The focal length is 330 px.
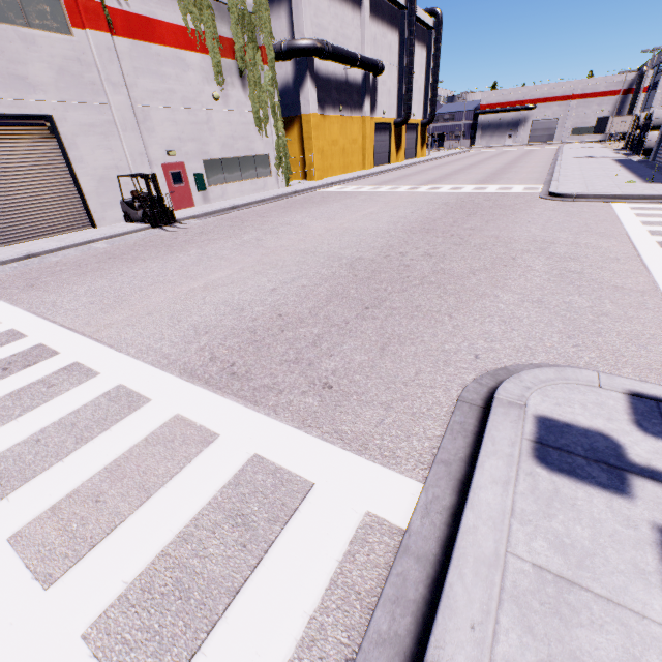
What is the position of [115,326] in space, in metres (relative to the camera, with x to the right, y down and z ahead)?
(-4.49, -0.10, 6.89)

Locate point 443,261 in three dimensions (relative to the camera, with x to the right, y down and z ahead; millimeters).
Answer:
(3110, -1935, 9172)

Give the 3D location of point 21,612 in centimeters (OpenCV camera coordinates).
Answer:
(-241, 220, 258)

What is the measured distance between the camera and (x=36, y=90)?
12.8 m

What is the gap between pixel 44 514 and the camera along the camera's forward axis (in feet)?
10.8

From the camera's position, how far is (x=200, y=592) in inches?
103

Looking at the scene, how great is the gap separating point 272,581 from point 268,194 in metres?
23.0

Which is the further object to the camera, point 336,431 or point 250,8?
point 250,8

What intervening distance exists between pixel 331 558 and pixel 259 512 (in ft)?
2.66

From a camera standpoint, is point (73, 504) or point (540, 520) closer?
point (540, 520)

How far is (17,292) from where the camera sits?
9.15 metres

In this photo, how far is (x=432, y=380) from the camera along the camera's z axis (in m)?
4.73

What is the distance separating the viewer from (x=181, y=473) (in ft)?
11.9

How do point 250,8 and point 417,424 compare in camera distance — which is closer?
point 417,424

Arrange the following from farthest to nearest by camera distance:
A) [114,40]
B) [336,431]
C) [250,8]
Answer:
[250,8]
[114,40]
[336,431]

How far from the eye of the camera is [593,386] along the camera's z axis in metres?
4.01

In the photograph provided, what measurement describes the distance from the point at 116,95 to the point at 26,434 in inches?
670

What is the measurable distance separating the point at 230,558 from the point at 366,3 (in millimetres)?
41709

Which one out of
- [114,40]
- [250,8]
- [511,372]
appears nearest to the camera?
[511,372]

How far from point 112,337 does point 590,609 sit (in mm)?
7548

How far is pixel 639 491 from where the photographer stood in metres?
2.84

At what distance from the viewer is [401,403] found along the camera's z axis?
434 cm

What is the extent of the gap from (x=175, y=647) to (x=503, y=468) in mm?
2971
